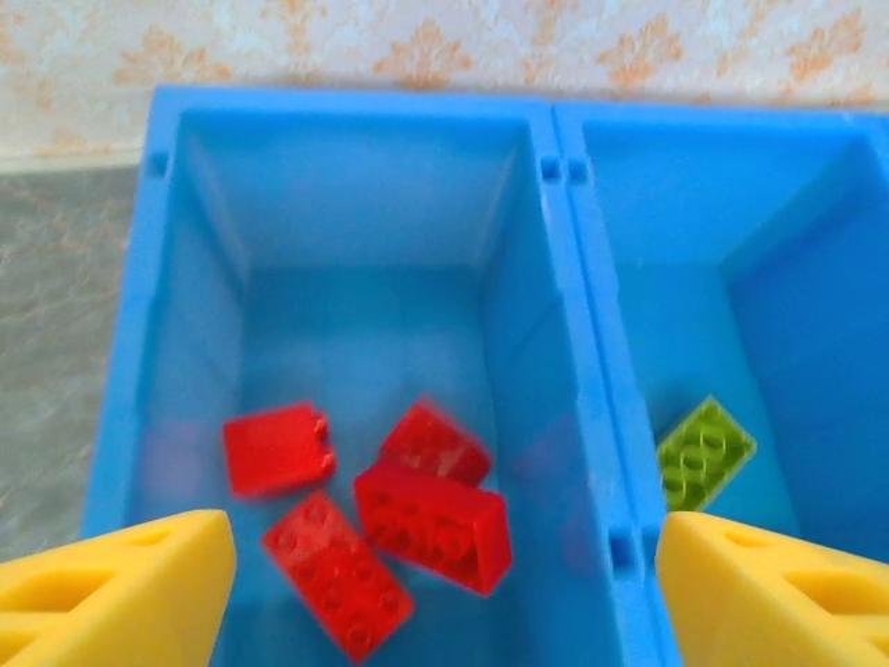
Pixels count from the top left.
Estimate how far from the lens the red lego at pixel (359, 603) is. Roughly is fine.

9 inches.

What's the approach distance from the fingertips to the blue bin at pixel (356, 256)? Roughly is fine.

8 inches.

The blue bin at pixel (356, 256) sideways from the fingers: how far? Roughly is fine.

2 inches to the left.

